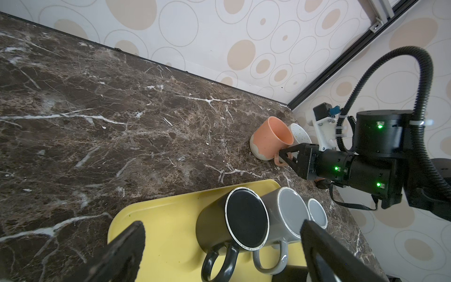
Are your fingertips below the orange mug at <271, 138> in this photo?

Yes.

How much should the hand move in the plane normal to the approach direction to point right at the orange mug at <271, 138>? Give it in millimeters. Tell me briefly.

It's 126 millimeters right and 85 millimeters down.

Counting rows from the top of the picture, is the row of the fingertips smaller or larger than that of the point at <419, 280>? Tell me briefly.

The row number is smaller for the fingertips.

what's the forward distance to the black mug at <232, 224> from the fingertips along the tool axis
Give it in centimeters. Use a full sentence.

The approach-axis offset between the TCP and the black mug at <232, 224> is 7.8 centimeters.

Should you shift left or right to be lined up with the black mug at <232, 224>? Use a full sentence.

The lateral correction needed for the black mug at <232, 224> is to the right.

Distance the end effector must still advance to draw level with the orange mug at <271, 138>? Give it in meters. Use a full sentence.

Projected onto the approach axis, the distance from the fingertips to the orange mug at <271, 138> comes to 0.296 meters.

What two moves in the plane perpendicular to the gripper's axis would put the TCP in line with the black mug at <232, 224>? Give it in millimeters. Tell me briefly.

Shift 14 millimeters right and 97 millimeters down.

